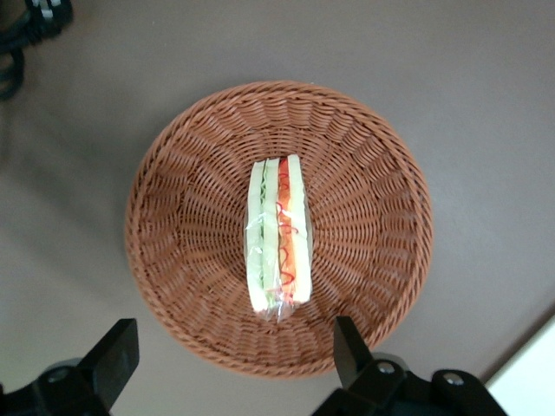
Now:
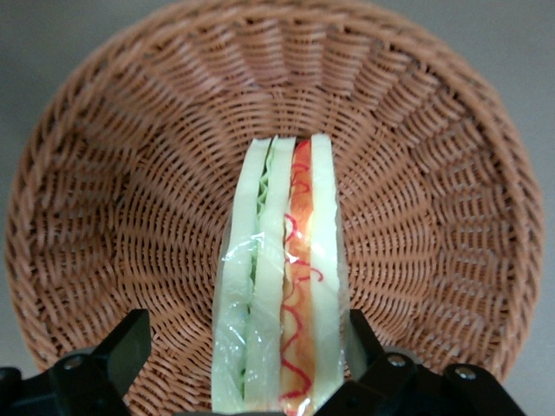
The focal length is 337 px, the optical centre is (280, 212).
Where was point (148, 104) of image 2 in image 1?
[192, 151]
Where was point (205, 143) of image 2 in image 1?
[226, 168]
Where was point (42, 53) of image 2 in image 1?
[124, 127]
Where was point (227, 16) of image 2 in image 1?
[232, 101]
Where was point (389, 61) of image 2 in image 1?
[324, 110]
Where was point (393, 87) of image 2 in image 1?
[331, 122]
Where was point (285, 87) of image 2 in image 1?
[270, 128]
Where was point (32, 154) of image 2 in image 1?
[136, 187]
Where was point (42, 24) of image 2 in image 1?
[123, 111]
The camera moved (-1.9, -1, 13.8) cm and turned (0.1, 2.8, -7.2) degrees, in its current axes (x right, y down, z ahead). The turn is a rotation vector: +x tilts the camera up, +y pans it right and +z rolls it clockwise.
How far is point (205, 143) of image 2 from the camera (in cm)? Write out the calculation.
In image 1: (226, 168)
Lens distortion: small
Without the rotation = (226, 168) rotated by (-0.1, -2.8, 7.2) degrees = (215, 161)
Parallax in y = 161 - 143 = 18 px
Pixels from centre = 161 - 212 = -51 px
Depth = (focal length · move down - pixels from centre · move ahead) / parallax = (337 · (-1) - (-51) · 13.8) / 18 = (-337 - (-703.8)) / 18 = 366.8 / 18 = 20.4 cm
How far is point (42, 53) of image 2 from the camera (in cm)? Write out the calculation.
In image 1: (124, 127)
Lens distortion: small
Without the rotation = (124, 127) rotated by (-0.1, -2.8, 7.2) degrees = (116, 105)
Parallax in x = 116 - 42 = 74 px
Pixels from centre = 116 - 280 = -164 px
Depth = (focal length · move right - pixels from centre · move ahead) / parallax = (337 · (-1.9) - (-164) · 13.8) / 74 = (-640.3 - (-2263.2)) / 74 = 1622.9 / 74 = 21.9 cm
